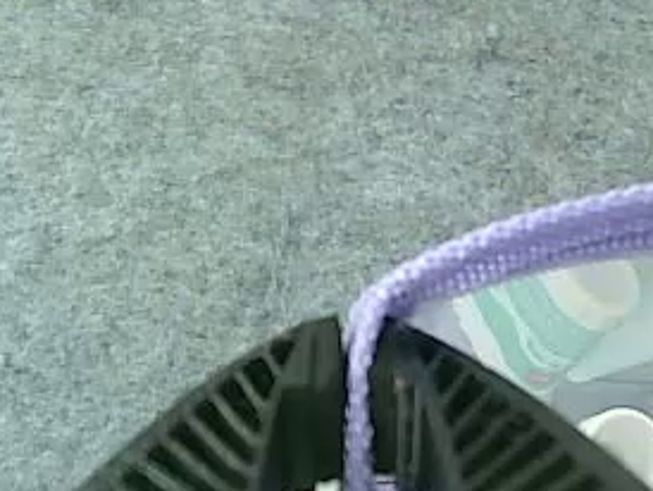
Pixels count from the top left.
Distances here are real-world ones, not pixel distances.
(1) How far from the spot at (227, 5) is the spot at (272, 413)?
Solution: Looks like 11.8 in.
(2) Out of the spot at (272, 413) and the spot at (184, 127), which is closer in?
Solution: It looks like the spot at (272, 413) is nearer.
(3) How far apart, point to point, are the spot at (482, 46) and the spot at (596, 179)?
Solution: Around 2.7 in.
(4) How far is the spot at (227, 5) from where the picture was taken?
Solution: About 15.6 in.
(5) What distance is there between the spot at (63, 151) and the spot at (184, 127)?
Solution: 1.6 in or so.
(6) Along the viewing direction, how far away is the spot at (63, 151)?
Solution: Somewhere near 14.6 in.
(7) I want to know how far the spot at (596, 179) is from the camera.
Solution: It's about 14.0 in away.
(8) Work out how far the spot at (482, 46) is from the camera's viewpoint.
Solution: About 15.2 in from the camera.
